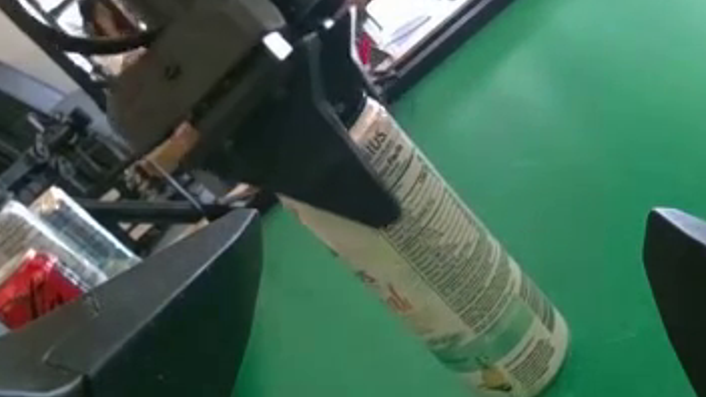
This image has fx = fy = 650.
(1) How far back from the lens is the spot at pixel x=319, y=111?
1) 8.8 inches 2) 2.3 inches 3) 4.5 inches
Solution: 1
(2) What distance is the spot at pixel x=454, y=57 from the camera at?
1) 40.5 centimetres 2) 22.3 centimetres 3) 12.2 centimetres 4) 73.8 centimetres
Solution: 4
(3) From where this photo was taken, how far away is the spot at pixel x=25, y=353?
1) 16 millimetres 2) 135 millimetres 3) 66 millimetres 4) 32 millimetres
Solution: 3
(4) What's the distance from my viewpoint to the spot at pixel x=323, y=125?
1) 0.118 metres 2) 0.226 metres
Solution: 2
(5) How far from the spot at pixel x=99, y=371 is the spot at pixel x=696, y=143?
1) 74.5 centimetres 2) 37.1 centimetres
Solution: 2
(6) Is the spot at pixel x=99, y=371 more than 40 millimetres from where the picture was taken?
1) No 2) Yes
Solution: 2
